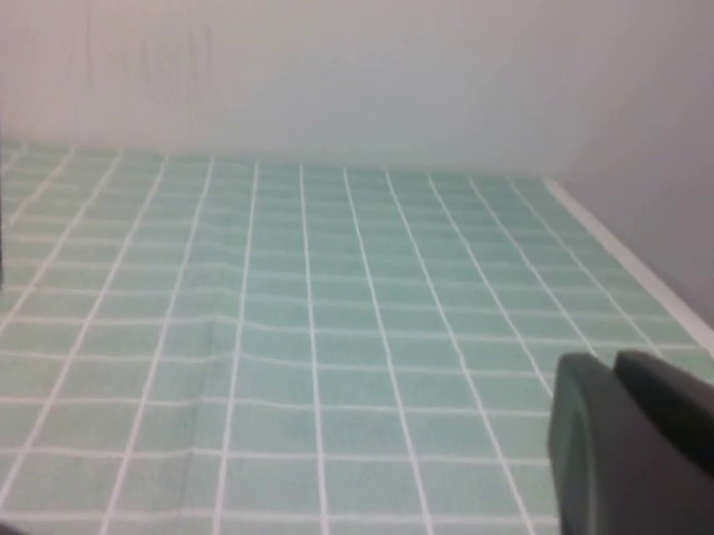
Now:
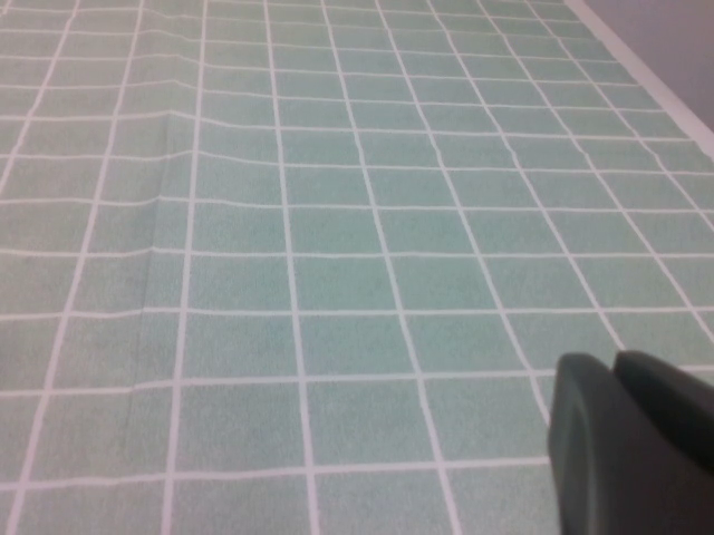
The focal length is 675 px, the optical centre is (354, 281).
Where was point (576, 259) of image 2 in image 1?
hidden
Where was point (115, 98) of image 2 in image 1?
[167, 304]
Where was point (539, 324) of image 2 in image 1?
out of view
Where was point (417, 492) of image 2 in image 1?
out of view
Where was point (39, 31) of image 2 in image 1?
[103, 239]
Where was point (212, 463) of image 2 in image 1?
out of view
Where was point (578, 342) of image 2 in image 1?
out of view
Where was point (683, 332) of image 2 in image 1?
out of view
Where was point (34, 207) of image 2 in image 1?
[86, 412]
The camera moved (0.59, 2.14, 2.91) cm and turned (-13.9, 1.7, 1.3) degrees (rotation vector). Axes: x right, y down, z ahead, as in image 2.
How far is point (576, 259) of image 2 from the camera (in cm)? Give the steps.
In image 1: hidden, so can't triangulate
Depth ≈ 36.1 cm
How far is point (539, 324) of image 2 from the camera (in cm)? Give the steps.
In image 1: out of view, so can't triangulate
Depth ≈ 32.1 cm
